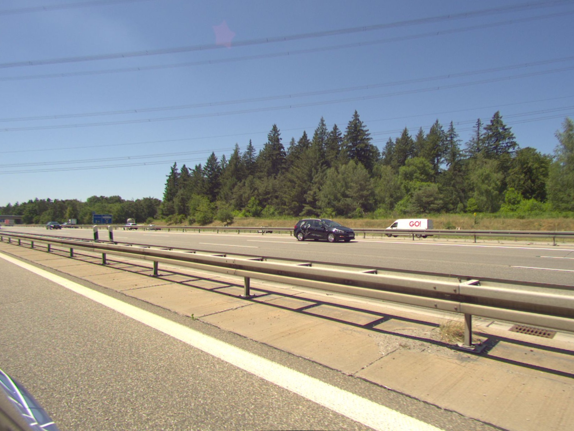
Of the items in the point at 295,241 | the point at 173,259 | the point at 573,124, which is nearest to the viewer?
the point at 173,259

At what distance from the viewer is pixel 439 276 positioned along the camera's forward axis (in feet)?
28.6

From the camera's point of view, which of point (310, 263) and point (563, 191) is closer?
point (310, 263)

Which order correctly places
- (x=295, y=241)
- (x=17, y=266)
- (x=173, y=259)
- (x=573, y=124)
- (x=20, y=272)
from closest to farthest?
(x=173, y=259), (x=20, y=272), (x=17, y=266), (x=295, y=241), (x=573, y=124)

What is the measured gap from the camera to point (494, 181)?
6314 cm

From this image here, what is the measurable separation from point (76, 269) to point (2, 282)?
203 centimetres

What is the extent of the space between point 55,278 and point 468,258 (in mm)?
12700

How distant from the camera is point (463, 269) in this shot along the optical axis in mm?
9810

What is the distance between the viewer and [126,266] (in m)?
11.9

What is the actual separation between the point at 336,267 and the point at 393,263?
2.17 meters

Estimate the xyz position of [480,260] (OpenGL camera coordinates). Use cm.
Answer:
(653, -147, -1180)

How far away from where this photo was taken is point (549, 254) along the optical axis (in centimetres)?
1326

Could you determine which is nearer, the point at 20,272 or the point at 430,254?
the point at 20,272

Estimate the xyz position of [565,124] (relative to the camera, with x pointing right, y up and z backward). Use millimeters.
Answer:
(42765, 13558, -52923)

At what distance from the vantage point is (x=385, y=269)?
1003 centimetres

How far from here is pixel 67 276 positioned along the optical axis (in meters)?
10.1

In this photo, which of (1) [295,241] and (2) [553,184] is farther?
(2) [553,184]

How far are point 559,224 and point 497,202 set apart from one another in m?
18.5

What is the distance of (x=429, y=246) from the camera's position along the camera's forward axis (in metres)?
18.2

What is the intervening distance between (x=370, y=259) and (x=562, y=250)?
8.93 m

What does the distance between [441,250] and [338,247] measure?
197 inches

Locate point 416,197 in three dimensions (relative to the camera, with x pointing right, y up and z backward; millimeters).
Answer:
(26768, 3664, -72405)

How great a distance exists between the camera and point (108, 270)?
429 inches
